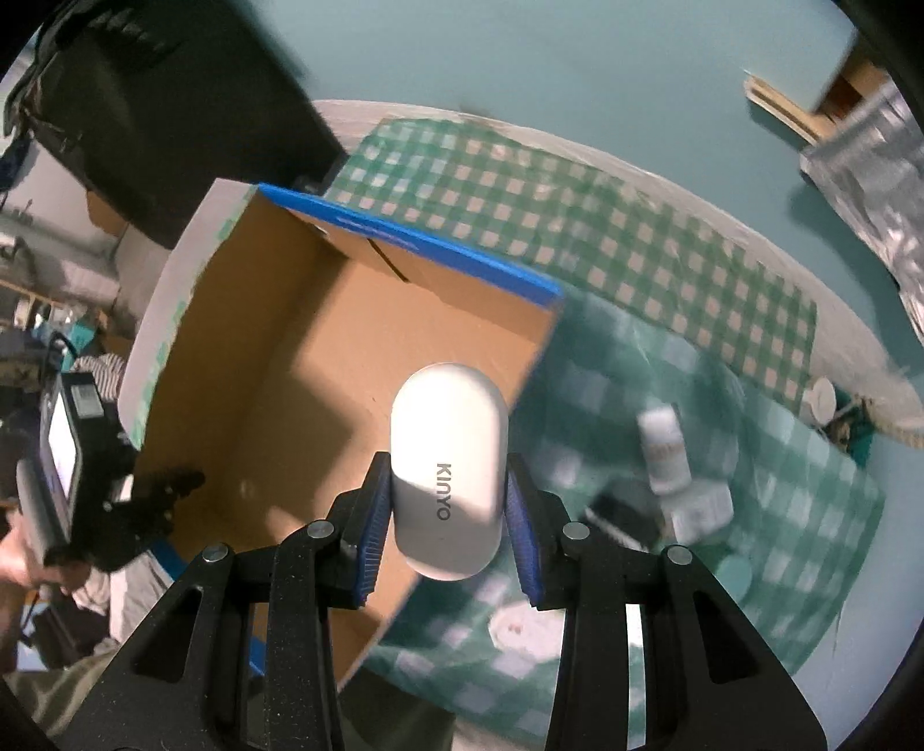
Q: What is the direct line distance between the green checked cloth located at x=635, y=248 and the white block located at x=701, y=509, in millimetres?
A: Around 534 millimetres
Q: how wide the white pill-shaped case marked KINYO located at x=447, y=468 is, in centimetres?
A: Around 3.4 centimetres
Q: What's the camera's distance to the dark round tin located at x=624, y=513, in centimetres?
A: Around 22.8 centimetres
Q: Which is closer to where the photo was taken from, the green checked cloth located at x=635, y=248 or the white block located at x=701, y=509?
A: The white block
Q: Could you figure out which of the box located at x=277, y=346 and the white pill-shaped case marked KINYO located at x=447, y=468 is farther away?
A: The box
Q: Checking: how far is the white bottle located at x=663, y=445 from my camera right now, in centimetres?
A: Around 22.9 centimetres
